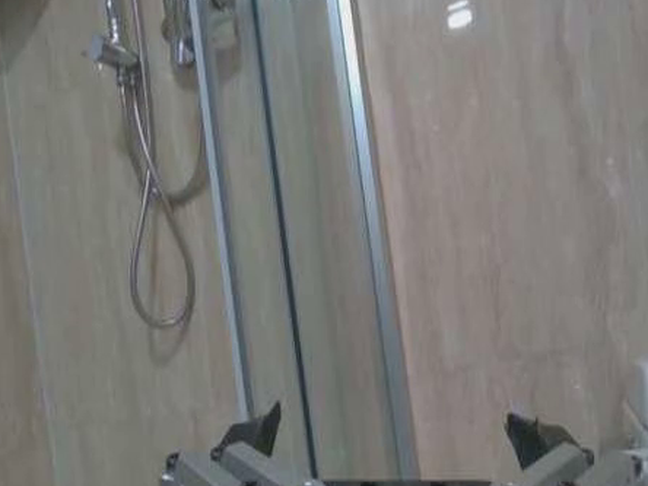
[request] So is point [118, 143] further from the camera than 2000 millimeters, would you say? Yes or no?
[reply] No.
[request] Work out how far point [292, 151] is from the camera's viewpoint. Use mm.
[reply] Around 596 millimeters.
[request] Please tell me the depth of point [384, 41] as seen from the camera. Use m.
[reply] Around 0.938 meters.
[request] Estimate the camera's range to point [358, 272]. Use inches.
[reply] Around 32.9 inches.
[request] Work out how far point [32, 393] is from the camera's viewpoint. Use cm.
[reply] Around 113.9 centimeters.
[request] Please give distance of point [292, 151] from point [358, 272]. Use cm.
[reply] Around 28.6 centimeters.
